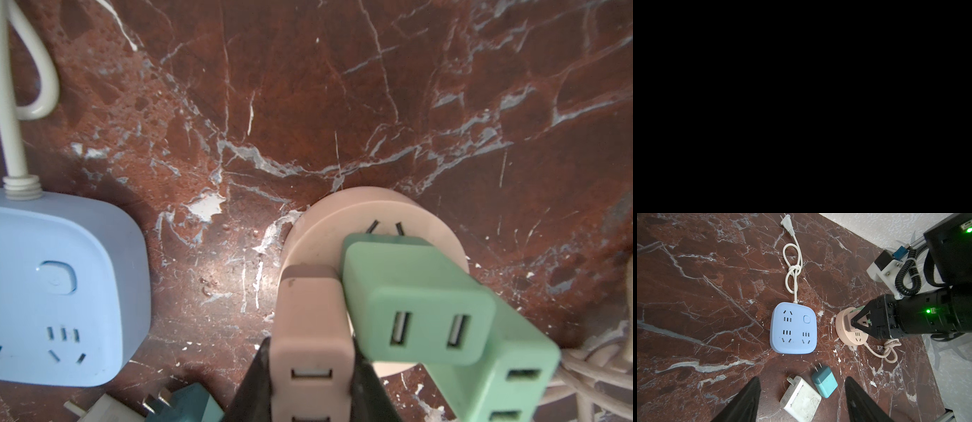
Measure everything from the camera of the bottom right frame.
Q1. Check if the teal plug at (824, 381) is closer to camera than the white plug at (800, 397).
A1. no

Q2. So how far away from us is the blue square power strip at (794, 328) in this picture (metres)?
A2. 0.240 m or so.

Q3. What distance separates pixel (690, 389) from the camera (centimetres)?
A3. Looks like 17.5 cm.

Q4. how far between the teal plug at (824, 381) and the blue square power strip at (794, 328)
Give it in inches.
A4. Just about 4.8 in.

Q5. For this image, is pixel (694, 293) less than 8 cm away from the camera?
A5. no

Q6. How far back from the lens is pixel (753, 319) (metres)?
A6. About 0.239 m from the camera.

